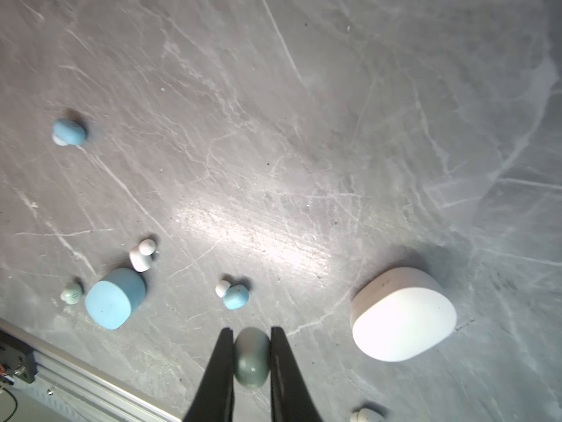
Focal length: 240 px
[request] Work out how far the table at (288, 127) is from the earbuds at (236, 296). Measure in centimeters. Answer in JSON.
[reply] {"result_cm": 12.1}
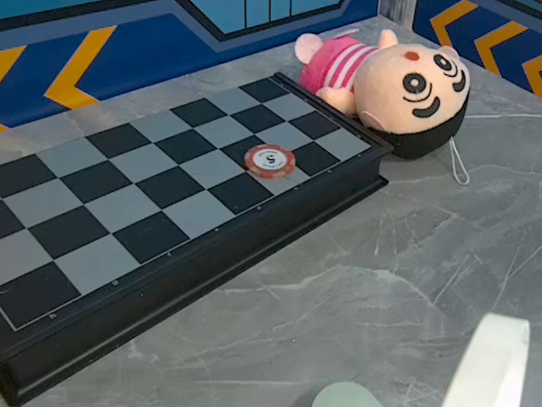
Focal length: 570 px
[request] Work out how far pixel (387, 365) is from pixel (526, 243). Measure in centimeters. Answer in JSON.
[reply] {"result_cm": 18.2}
